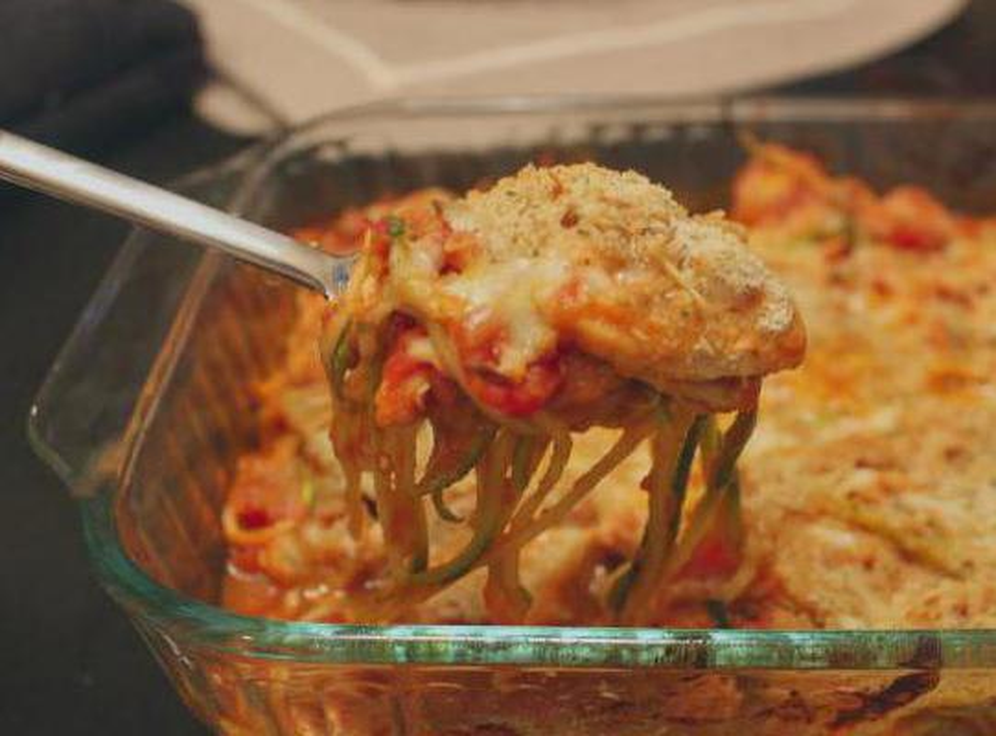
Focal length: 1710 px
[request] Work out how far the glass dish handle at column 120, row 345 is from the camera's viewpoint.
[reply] Its depth is about 48.1 cm.
